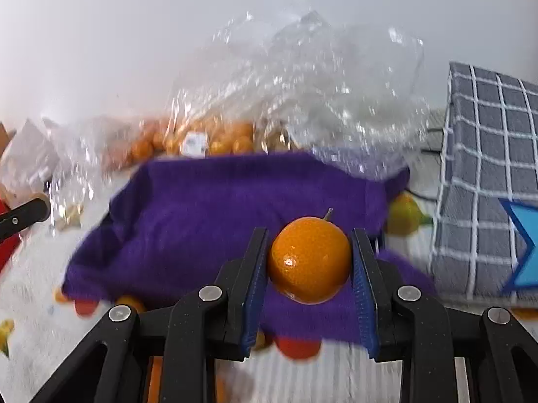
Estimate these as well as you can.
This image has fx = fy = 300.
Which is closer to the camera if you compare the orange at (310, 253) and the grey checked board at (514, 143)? The orange
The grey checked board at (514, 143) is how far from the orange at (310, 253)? About 31.5 centimeters
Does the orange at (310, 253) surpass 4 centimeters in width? No
